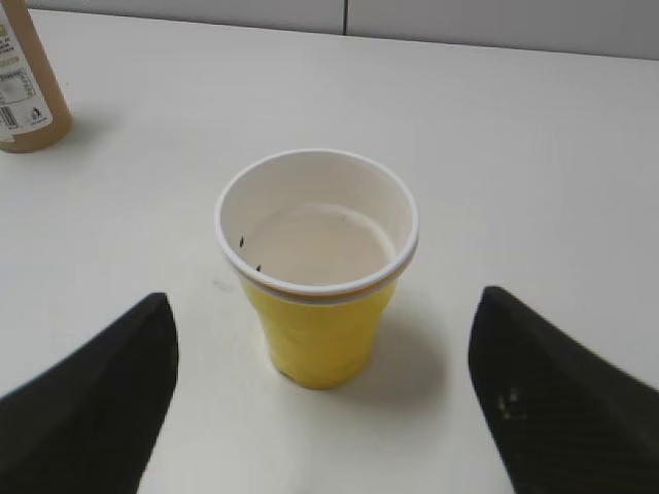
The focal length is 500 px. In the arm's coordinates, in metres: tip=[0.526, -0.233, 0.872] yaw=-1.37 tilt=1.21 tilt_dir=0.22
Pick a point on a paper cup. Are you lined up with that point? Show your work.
Paper cup: at (316, 225)
Where the gripper would land, going straight down: (335, 478)
Offset right in the picture ≈ -0.003 m
Offset up in the picture ≈ 0.078 m
Picture right, in the arm's axes = (cos(yaw), sin(yaw)) = (cos(-1.37), sin(-1.37)) = (0.199, -0.980)
Picture up, in the arm's axes = (-sin(yaw), cos(yaw)) = (0.980, 0.199)
Move = offset right × picture right + offset up × picture up = -0.003 × (0.199, -0.980) + 0.078 × (0.980, 0.199) = (0.076, 0.018) m
New position = tip + move = (0.526, -0.233) + (0.076, 0.018) = (0.602, -0.215) m
Distance to move = √(0.076² + 0.018²) = 0.078 m
Lined up (within 0.02 m)? 0.078 ≥ 0.02, so no
